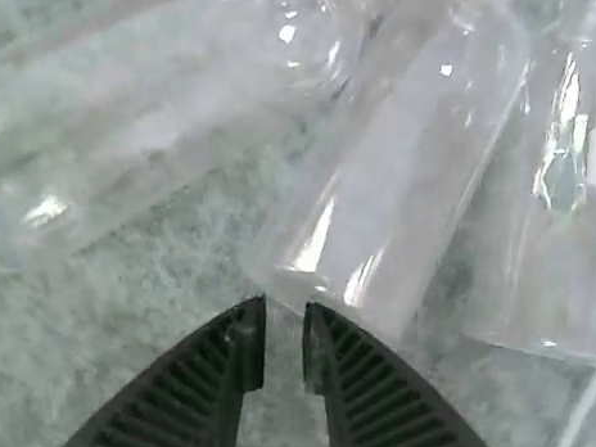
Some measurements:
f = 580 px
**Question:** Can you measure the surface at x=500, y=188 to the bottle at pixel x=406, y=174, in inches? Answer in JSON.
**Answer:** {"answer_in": 1.3}

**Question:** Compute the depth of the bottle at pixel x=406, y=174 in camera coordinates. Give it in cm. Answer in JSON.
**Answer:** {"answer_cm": 17.1}

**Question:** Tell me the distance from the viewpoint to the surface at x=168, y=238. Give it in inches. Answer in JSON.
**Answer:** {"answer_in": 6.0}

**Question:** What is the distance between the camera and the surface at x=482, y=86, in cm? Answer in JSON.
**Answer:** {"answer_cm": 18.2}

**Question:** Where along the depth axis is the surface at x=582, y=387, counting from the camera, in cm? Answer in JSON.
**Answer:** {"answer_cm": 18.3}

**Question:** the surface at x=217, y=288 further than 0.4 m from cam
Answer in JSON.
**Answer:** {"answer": false}

